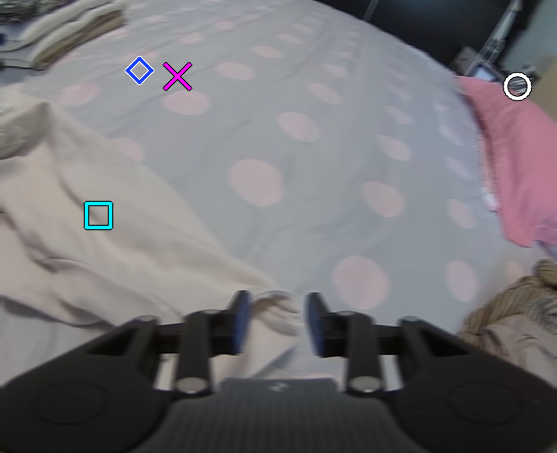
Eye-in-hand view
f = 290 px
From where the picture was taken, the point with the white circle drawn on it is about 119.8 centimeters away.
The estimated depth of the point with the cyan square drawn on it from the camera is 23.2 centimeters.
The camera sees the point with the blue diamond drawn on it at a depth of 44.2 centimeters.
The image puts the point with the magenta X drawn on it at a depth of 45.6 centimeters.
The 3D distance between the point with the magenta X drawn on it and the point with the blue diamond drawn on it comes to 7.5 centimeters.
